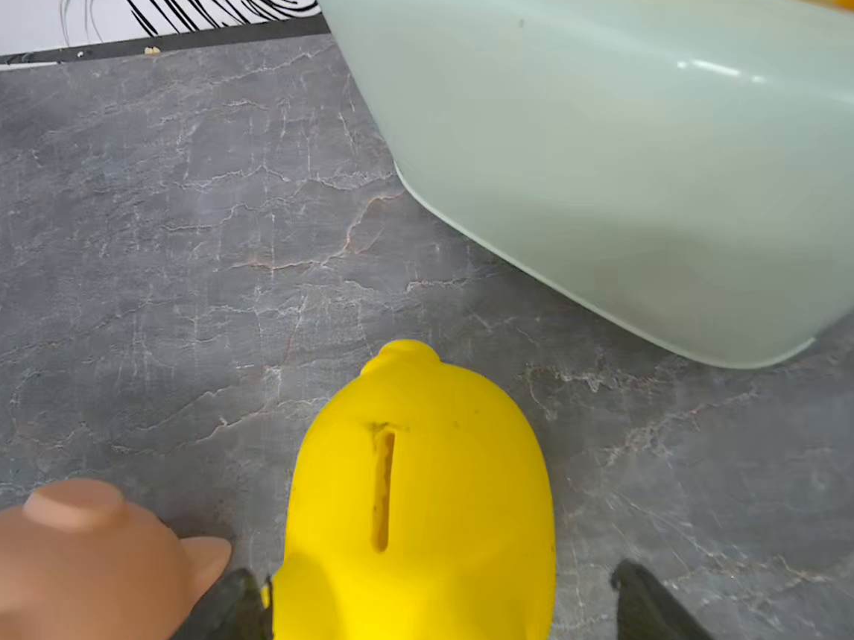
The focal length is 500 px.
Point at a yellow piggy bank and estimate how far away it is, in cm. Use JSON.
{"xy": [413, 585], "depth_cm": 13.9}
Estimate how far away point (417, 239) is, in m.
0.29
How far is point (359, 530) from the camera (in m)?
0.15
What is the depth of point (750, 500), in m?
0.21
